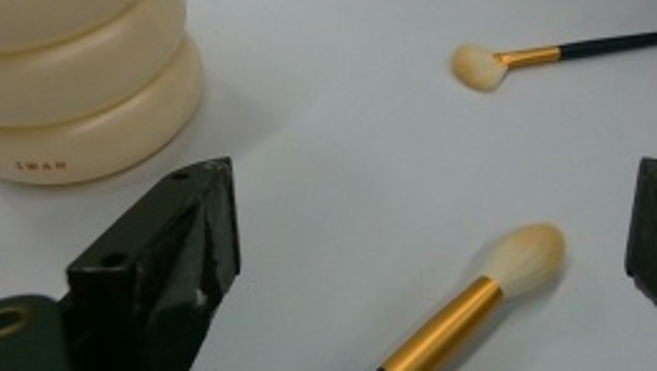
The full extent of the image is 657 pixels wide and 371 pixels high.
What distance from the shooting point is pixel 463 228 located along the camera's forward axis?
21.1cm

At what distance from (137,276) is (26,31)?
0.461 ft

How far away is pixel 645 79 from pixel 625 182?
0.261 feet

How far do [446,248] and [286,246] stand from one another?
60 mm

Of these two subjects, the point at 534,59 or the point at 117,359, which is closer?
the point at 117,359

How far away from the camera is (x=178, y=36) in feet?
0.732

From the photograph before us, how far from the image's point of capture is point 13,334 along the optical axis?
0.066 metres

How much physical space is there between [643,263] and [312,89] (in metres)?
0.200

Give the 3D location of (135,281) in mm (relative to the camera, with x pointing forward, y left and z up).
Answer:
(69, 23, -11)

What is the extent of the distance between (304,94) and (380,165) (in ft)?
0.189

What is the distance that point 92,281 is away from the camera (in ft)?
0.226

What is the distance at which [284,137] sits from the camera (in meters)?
0.247

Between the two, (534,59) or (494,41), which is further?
(494,41)

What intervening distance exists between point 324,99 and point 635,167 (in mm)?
144

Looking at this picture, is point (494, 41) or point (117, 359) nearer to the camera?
point (117, 359)

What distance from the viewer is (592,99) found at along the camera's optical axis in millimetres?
256

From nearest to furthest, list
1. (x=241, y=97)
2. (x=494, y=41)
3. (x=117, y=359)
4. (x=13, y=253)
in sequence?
(x=117, y=359)
(x=13, y=253)
(x=241, y=97)
(x=494, y=41)

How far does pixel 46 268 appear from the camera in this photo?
208 millimetres

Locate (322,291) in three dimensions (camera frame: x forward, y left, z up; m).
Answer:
(0.197, 0.002, -0.037)

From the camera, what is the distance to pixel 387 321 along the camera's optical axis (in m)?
0.188

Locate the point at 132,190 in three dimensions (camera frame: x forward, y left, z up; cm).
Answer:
(23.0, 7.7, -0.2)

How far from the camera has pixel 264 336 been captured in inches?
7.36

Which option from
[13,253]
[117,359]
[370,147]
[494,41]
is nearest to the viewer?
[117,359]
